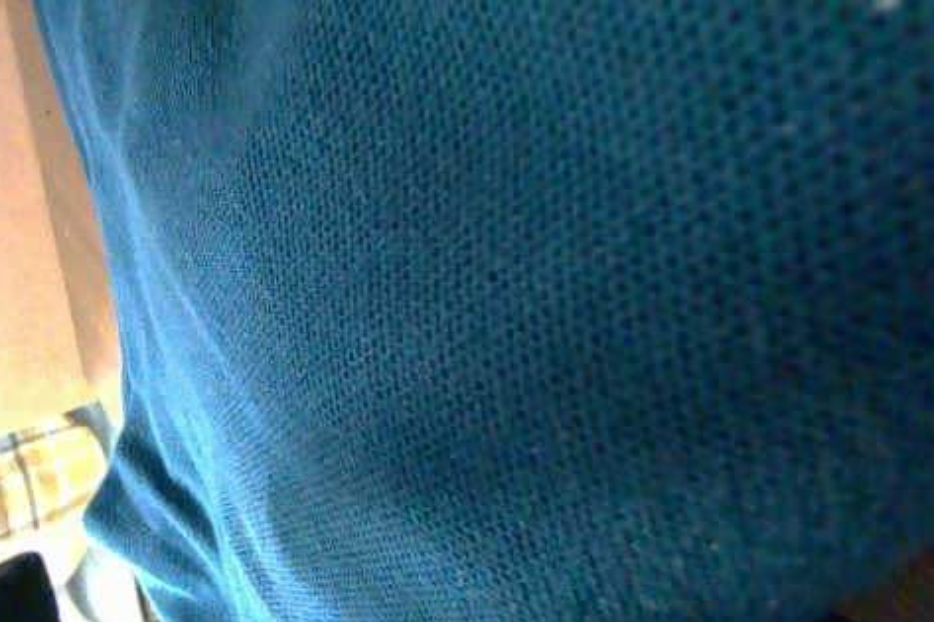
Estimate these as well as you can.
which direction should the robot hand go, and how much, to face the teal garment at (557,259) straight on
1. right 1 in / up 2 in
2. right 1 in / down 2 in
1. right 1 in / up 2 in
